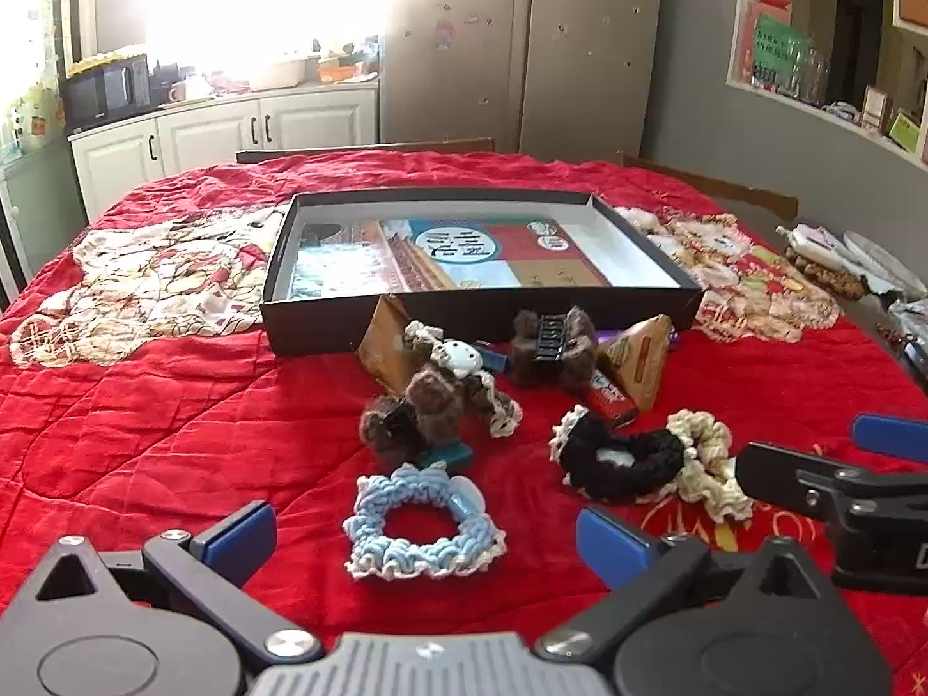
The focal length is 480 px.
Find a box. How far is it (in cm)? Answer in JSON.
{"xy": [466, 257], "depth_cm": 40.2}
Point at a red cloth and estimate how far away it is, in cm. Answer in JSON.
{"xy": [179, 433], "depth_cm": 24.8}
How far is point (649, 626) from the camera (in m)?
0.06
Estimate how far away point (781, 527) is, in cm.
20.2
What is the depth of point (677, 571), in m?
0.08
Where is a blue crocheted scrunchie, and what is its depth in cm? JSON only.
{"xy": [477, 543], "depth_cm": 18.5}
